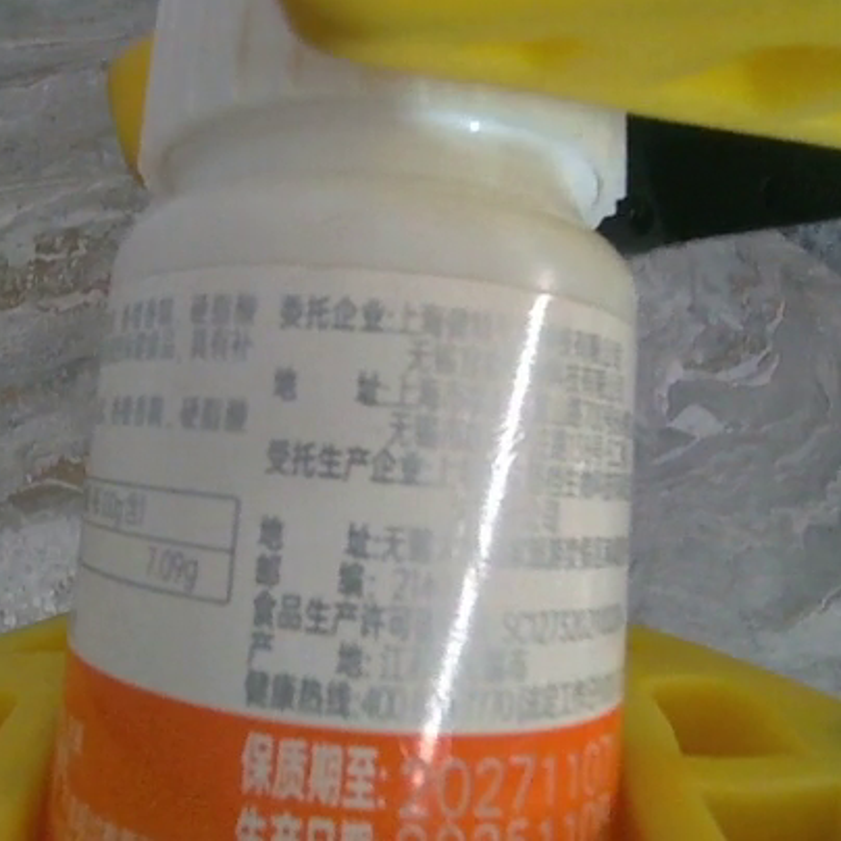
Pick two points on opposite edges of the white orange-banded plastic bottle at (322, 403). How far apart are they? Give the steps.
True size: about 4.3 cm
Edge pixels: (100, 378), (630, 439)
Size in pixels = sqrt((630 - 100)^2 + (439 - 378)^2) = 533 px
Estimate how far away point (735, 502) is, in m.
0.408
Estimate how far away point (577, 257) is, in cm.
6.1
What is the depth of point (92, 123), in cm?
42.2
